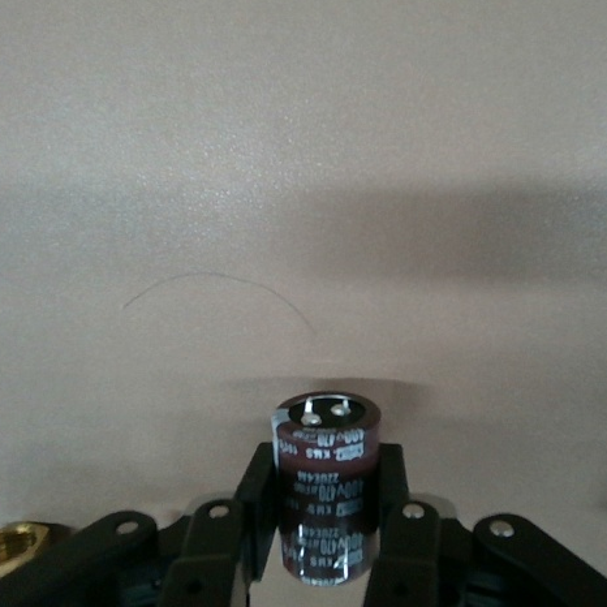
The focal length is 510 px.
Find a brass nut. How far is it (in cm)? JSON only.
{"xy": [1, 552], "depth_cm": 17.4}
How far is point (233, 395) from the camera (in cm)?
17.4
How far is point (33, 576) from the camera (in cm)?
9.4
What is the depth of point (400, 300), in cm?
16.4
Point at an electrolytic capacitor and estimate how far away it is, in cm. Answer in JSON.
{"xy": [324, 482], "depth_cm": 13.0}
